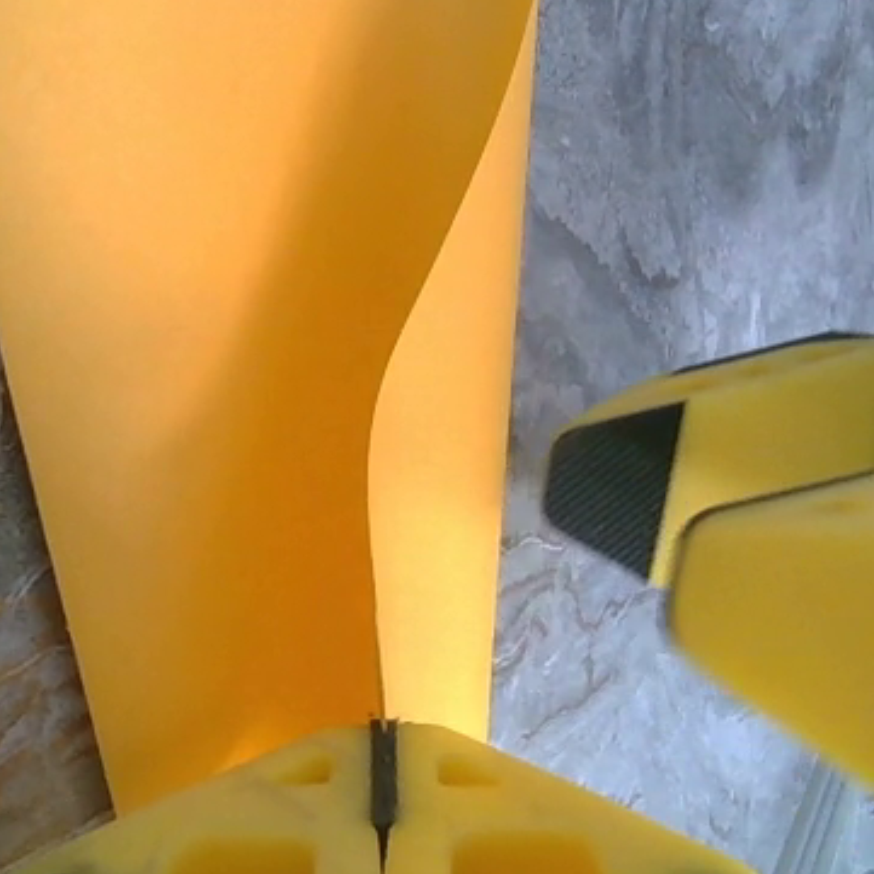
sideways + vertical offset from gripper axis to the paper at 214,328
(Unit: cm) Tell me briefly.
Translate 1.7cm left and 4.0cm up.
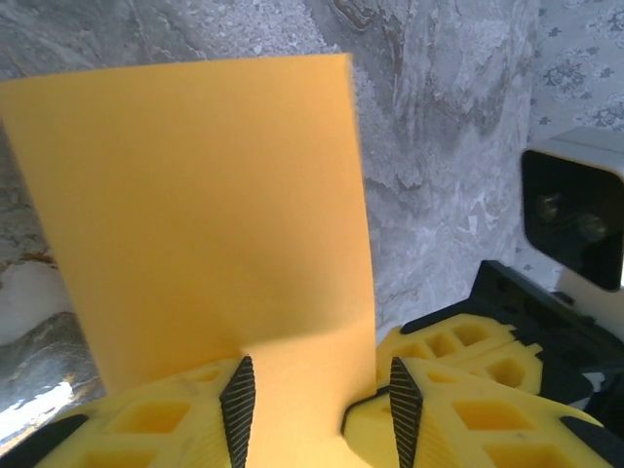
sideways + vertical offset from gripper axis to the sheet at 215,215
(Unit: cm) Tell me briefly.
Translate 2.4cm left and 3.8cm up.
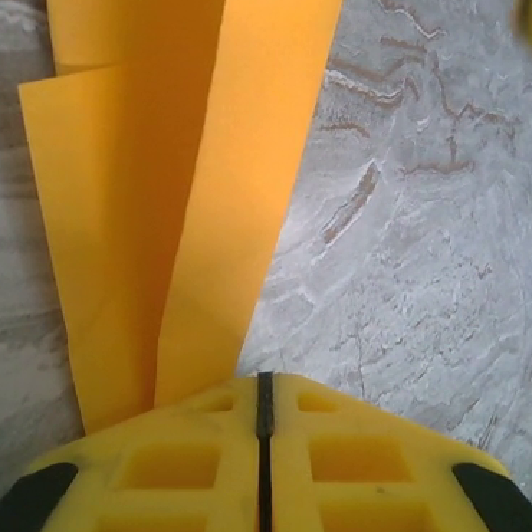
sideways + vertical offset from gripper axis to the orange paper at 163,137
(Unit: cm) Tell me briefly.
Translate 1.3cm left and 4.8cm up.
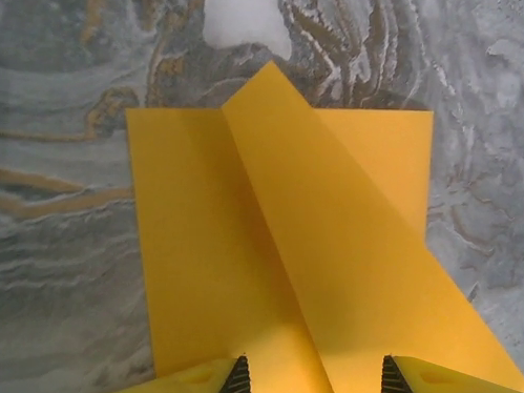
sideways + vertical offset from gripper axis to the paper at 283,235
(Unit: cm) Tell me briefly.
Translate 0.8cm left and 2.7cm up.
